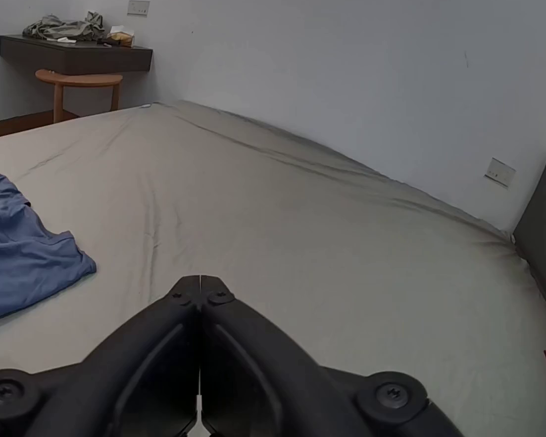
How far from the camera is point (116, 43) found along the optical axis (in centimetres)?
109.9

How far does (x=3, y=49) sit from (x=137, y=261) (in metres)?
1.89

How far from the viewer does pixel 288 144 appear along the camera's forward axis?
47.86 inches

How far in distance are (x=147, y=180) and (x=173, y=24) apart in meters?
1.14

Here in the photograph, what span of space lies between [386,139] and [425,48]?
459mm

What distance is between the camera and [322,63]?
1156 mm

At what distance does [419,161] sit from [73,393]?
4.708ft

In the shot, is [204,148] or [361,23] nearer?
[204,148]

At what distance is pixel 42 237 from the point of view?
37.5 cm

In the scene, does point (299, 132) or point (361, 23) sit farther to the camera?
point (299, 132)

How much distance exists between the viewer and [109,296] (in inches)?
14.82

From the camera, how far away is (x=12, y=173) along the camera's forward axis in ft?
1.52

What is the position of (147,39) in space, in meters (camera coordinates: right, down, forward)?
(-0.705, -1.048, 1.299)

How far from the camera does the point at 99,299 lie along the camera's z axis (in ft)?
1.20

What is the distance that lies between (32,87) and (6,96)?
236mm

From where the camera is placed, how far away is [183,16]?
46.76 inches

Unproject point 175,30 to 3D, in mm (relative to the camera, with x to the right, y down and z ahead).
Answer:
(-498, -1034, 1238)

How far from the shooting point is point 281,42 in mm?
1153

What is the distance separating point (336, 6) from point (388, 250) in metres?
1.04

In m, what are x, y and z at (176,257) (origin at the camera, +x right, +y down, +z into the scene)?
(-0.174, 0.076, 0.500)

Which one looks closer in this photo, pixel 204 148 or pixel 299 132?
pixel 204 148

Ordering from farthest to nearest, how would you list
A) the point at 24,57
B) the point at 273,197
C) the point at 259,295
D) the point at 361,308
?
the point at 24,57 → the point at 273,197 → the point at 361,308 → the point at 259,295

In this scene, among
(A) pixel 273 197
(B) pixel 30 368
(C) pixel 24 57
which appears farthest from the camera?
(C) pixel 24 57
